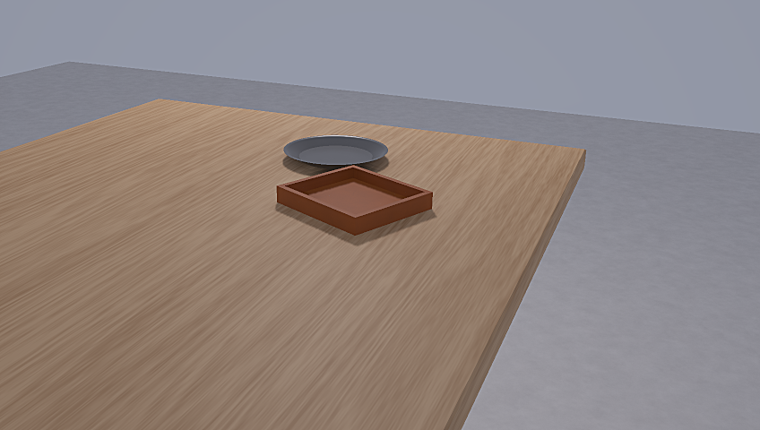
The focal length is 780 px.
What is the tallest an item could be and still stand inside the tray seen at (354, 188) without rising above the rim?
1.4 centimetres.
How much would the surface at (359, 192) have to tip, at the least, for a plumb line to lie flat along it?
90°.
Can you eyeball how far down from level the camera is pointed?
21°.
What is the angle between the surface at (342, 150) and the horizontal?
1°.
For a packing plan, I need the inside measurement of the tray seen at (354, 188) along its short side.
10.4 centimetres.
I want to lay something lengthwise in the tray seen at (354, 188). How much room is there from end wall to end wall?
11.7 centimetres.
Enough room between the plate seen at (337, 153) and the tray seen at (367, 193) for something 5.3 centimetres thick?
No.
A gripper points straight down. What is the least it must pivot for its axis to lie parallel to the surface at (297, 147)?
62°.
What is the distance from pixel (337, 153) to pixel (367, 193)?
17.1 centimetres.
